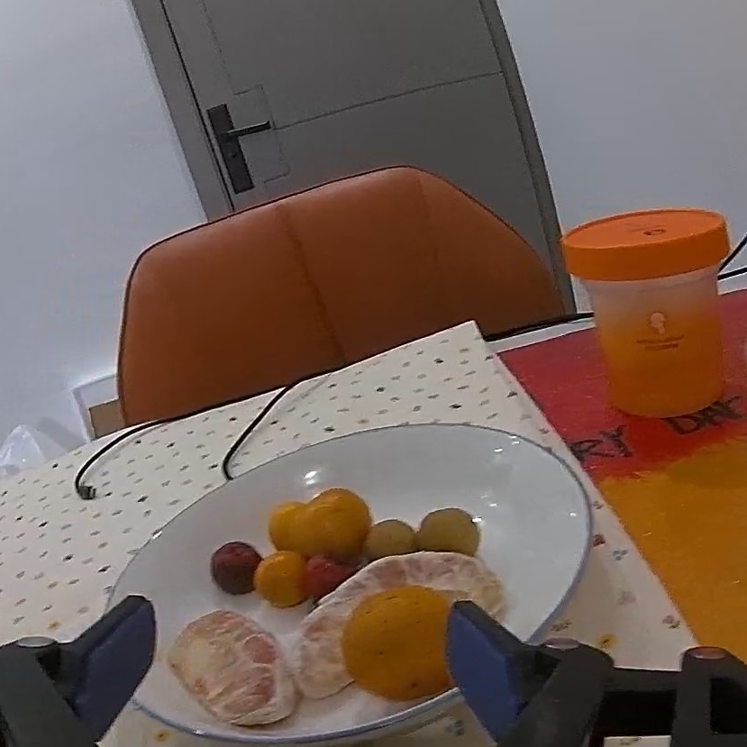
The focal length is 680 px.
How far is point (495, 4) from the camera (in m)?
1.385
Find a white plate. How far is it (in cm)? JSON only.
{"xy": [525, 498], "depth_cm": 27.9}
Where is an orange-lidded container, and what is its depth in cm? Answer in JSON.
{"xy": [645, 270], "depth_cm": 30.8}
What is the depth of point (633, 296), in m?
0.323
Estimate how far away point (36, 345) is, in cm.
178.0
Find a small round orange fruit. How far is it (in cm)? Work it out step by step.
Location: (279, 571)
Opposite edges: (278, 552), (282, 607)
Apparent span = √((282 - 278)² + (607 - 552)²) = 55 px
Physical span ≈ 2.4 cm
Distance from the camera = focal length · physical span / apparent span = 680 · 2.4 / 55 = 29.7 cm
